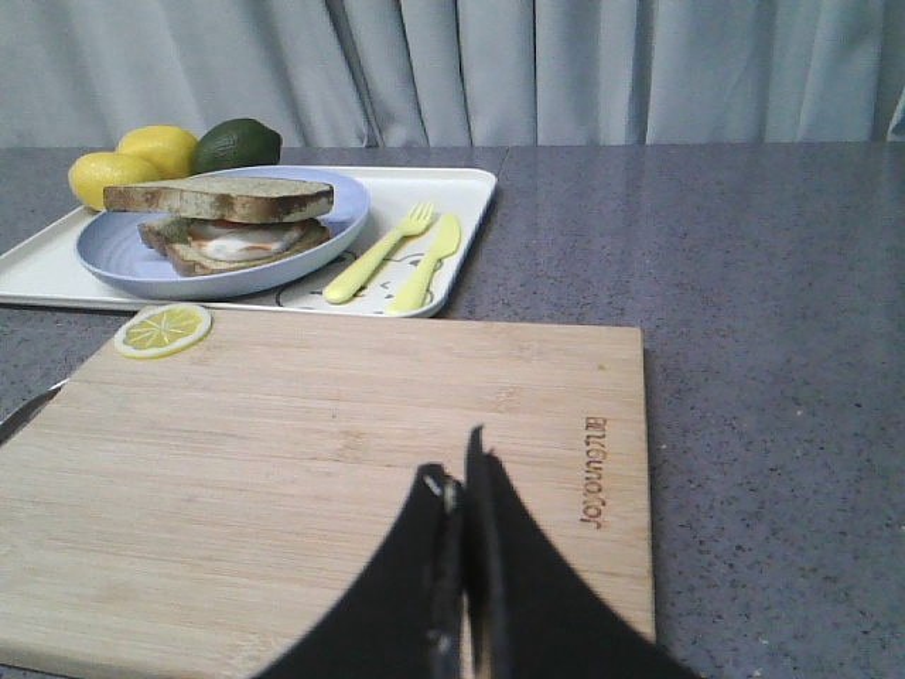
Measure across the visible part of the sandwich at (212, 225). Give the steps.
True size ≈ 15.2 cm
Edge pixels: (139, 225), (324, 225)
Apparent size = 324 - 139 = 185 px
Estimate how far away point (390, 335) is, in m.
0.424
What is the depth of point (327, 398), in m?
0.377
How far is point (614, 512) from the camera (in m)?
0.296
